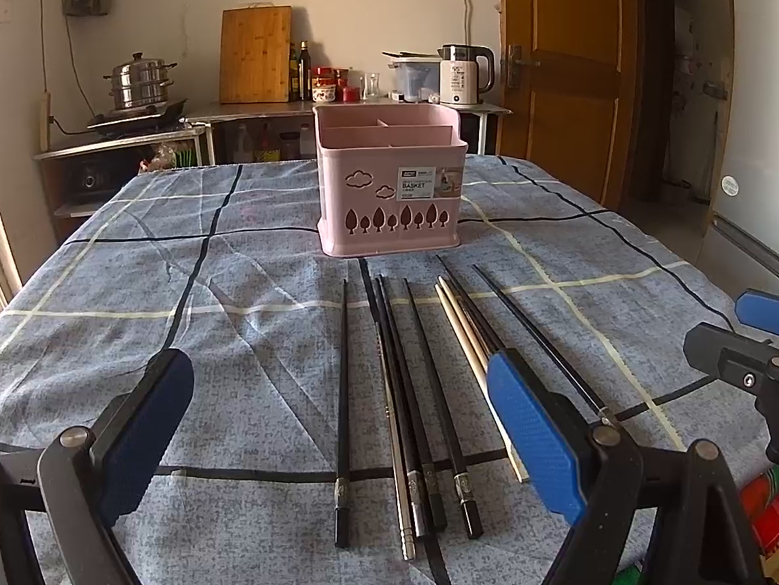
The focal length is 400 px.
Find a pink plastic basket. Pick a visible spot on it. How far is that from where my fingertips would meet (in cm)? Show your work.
Where the fingertips would meet: at (341, 345), depth ~ 13.1 cm
Pink plastic basket: at (389, 202), depth ~ 39.4 cm
Forward = object depth - fingertip depth = 39.4 - 13.1 = 26.3 cm
Right of the fingertips ~ 4.8 cm
Down from the fingertips ~ -7.3 cm
Distance = sqrt(forward**2 + right**2 + down**2) = sqrt(26.3**2 + 4.8**2 + (-7.3)**2) = 27.7 cm
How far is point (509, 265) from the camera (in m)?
0.372
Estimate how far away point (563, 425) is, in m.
0.069
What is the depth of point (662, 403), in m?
0.192
